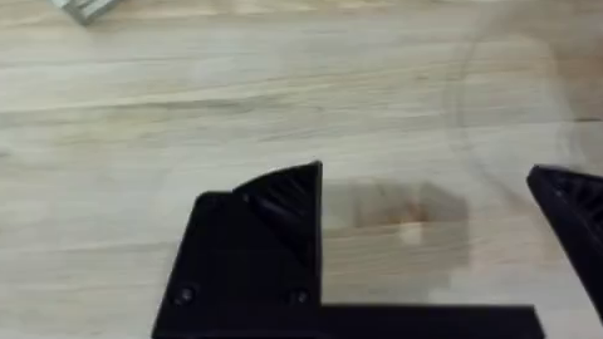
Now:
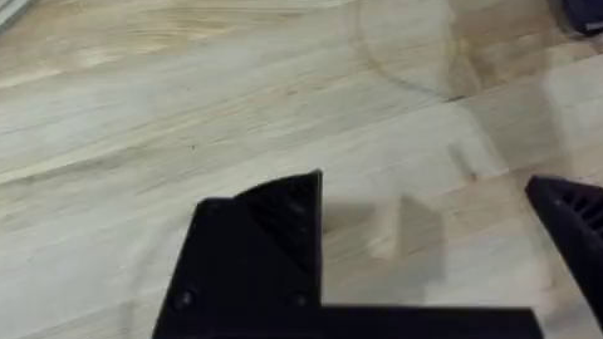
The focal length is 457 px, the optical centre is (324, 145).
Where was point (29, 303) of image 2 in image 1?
[151, 213]
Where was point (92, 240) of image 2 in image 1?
[214, 172]
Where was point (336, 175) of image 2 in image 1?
[447, 167]
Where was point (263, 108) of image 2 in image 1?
[392, 87]
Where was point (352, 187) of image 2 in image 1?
[460, 183]
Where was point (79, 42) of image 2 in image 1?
out of view
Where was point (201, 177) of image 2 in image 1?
[321, 139]
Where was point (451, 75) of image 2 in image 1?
[589, 96]
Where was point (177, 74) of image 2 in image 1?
[319, 37]
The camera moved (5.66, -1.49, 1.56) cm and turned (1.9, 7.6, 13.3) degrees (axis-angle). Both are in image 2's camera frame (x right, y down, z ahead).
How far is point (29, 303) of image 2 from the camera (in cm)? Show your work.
Match in image 1: (151, 213)
Lens distortion: small
Corrected for the turn = (151, 213) rotated by (-1.9, -7.6, -13.3) degrees = (101, 281)
Shift in x = 101 − 29 = 72 px
Pixels from centre = 101 − 324 = -223 px
Depth = (focal length × move right − pixels from centre × move ahead) ÷ shift = (457 × 5.66 − (-223) × 1.56) ÷ 72 = (2586.62 − (-347.88)) ÷ 72 = 2934.5 ÷ 72 = 40.8 cm
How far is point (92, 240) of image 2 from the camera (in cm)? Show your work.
Match in image 1: (214, 172)
Lens distortion: small
Corrected for the turn = (214, 172) rotated by (-1.9, -7.6, -13.3) degrees = (159, 221)
Shift in x = 159 − 92 = 67 px
Pixels from centre = 159 − 324 = -165 px
Depth = (focal length × move right − pixels from centre × move ahead) ÷ shift = (457 × 5.66 − (-165) × 1.56) ÷ 67 = (2586.62 − (-257.4)) ÷ 67 = 2844.02 ÷ 67 = 42.4 cm
